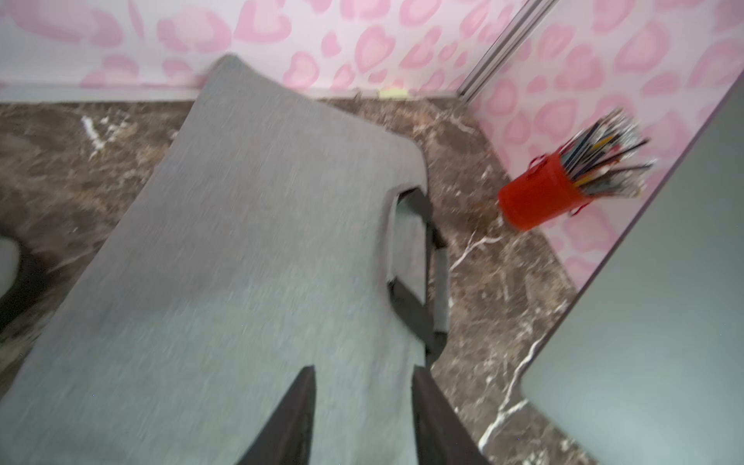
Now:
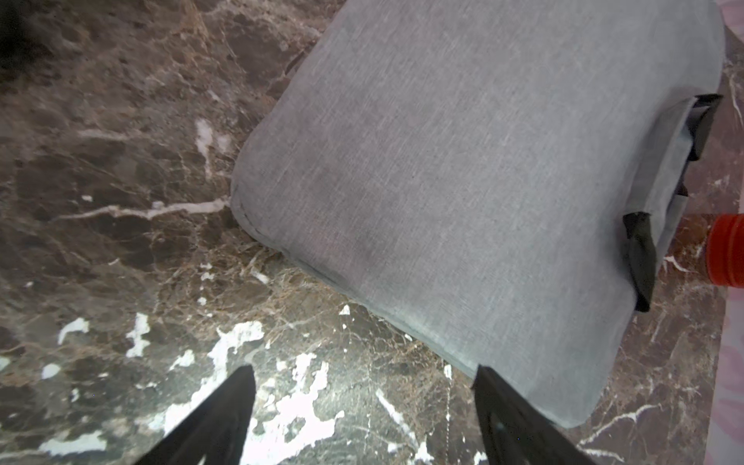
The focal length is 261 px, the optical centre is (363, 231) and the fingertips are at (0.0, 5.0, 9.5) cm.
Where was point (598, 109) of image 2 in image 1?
[331, 230]
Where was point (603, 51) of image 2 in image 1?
[318, 197]
